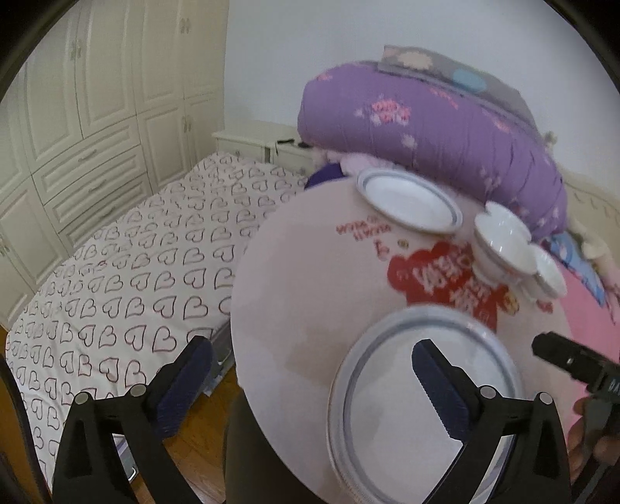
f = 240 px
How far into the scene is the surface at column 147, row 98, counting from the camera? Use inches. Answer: The camera is 43.1 in from the surface at column 147, row 98.
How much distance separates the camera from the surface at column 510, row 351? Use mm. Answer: Roughly 232 mm.
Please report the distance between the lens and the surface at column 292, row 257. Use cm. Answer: It's about 31.1 cm away.
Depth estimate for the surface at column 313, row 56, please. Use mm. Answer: Approximately 1239 mm.
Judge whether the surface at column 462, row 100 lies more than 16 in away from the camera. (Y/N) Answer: Y.
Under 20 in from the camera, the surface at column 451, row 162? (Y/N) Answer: N.
